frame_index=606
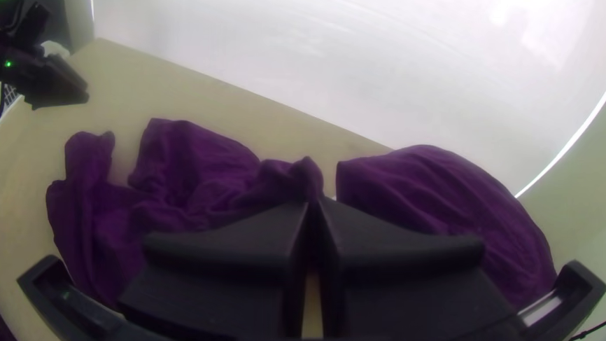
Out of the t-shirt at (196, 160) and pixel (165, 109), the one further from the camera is pixel (165, 109).
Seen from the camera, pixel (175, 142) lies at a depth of thirty-two centimetres.
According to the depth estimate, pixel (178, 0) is forty-seven centimetres from the camera.
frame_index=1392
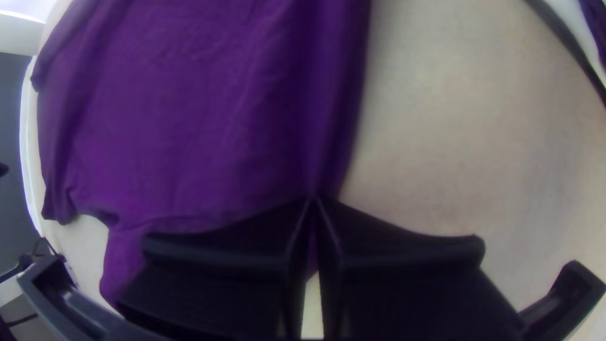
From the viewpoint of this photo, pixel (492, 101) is nine centimetres away.
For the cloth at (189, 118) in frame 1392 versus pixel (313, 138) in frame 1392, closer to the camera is pixel (313, 138) in frame 1392.
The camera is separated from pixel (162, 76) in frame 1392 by fourteen centimetres.
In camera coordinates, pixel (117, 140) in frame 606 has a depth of thirty-four centimetres.
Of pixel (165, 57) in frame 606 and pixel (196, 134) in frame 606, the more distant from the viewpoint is pixel (165, 57) in frame 606.
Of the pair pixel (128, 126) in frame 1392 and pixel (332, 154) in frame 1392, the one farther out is pixel (128, 126) in frame 1392.
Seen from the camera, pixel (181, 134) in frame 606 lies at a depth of thirty-three centimetres.
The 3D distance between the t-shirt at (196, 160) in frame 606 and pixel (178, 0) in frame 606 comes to fifty-two centimetres.
